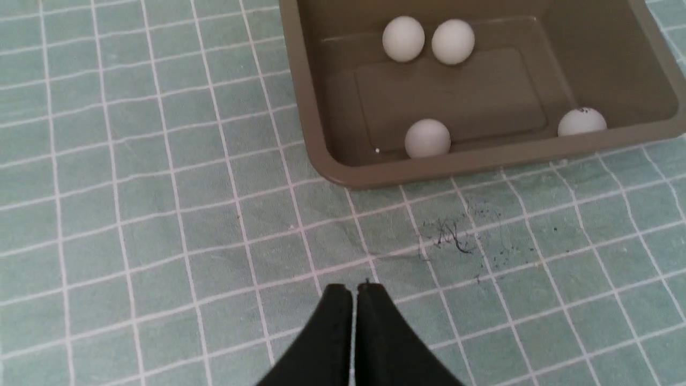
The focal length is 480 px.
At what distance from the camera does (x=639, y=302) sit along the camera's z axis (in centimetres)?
40.4

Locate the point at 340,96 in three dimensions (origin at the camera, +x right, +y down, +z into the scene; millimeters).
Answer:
(-4, -98, 461)

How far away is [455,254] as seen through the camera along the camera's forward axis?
0.409 m

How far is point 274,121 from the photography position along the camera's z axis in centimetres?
44.6

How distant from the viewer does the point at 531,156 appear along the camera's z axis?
0.346 m

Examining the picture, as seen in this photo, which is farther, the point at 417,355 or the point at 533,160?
the point at 533,160

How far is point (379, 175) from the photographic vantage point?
33.3 centimetres

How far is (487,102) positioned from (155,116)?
1.021ft

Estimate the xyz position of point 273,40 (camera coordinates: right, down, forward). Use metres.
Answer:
(-0.071, -0.157, 0.481)

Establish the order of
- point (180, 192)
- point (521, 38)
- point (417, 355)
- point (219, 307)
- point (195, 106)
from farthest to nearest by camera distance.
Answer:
point (521, 38) > point (195, 106) > point (180, 192) > point (219, 307) > point (417, 355)

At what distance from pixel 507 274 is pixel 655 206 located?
6.23 inches

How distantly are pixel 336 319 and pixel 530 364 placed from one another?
1.100 ft

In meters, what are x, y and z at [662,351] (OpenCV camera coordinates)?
(0.255, 0.123, 0.390)

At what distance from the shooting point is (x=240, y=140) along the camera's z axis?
0.437 meters

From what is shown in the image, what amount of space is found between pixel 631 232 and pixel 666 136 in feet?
0.337

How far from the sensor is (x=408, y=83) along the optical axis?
472 mm

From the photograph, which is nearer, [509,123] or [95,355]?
[95,355]

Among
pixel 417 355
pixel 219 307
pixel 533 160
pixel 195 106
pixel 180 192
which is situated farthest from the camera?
pixel 195 106

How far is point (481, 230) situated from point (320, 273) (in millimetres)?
142

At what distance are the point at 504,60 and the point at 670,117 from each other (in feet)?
0.549

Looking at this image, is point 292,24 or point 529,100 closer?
point 292,24

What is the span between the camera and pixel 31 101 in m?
0.438

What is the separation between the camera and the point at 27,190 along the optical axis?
40.5 cm
